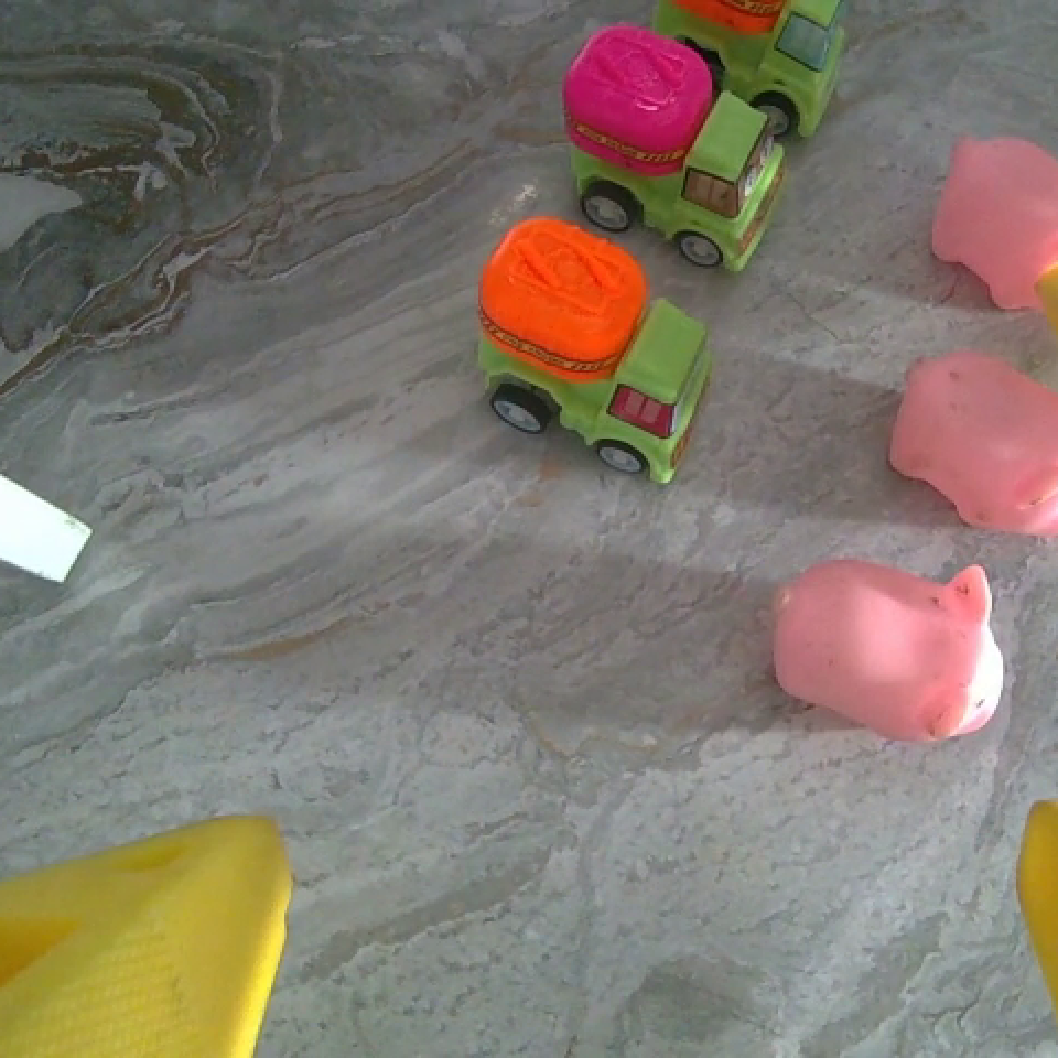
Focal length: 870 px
Treated as a south-up map, would the pink pig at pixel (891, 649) lie to the south of the orange-topped truck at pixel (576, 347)?
A) yes B) no
B)
Suppose the planner mirrors the frame horizontally. Which side, right or left, holds the rounded pale-pink pig toy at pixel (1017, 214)?
A) left B) right
A)
As a shutter curtain closes across the frame starting from the right, which is hidden last, the pink pig or the orange-topped truck?
A) the pink pig B) the orange-topped truck
B)
With x increasing rightward in the image, would sorting the list [the orange-topped truck, the pink pig] by descending x leave it unchanged?
A) no B) yes
A)
Is the rounded pale-pink pig toy's pixel x-coordinate greater than half the image width?
A) yes B) no
A)
If paint floods the photo upward from the bottom, does the pink pig stay clear of it longer than the orange-topped truck?
A) no B) yes
A)
